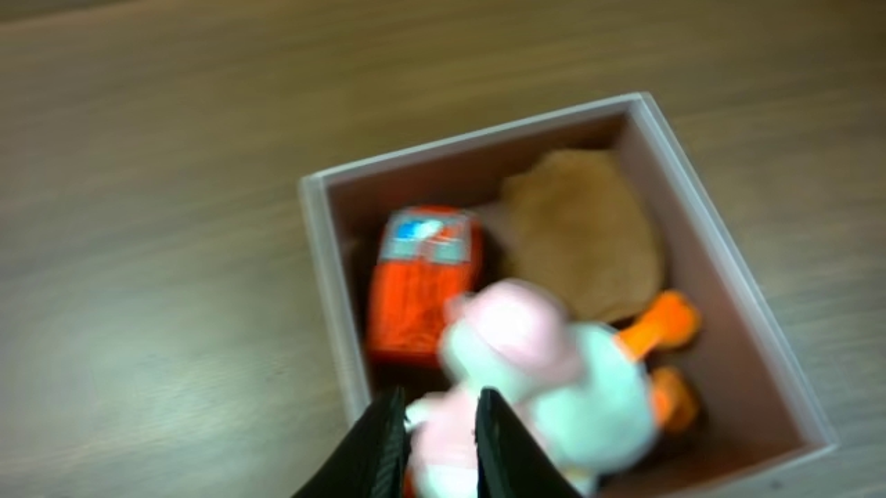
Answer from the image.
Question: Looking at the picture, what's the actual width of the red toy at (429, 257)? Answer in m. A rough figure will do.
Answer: 0.05

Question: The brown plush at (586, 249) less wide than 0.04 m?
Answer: No.

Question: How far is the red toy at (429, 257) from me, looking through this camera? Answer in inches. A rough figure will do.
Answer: 9

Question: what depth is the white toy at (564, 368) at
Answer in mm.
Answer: 204

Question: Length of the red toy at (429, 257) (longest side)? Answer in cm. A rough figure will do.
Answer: 9

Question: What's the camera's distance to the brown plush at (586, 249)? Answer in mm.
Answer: 227

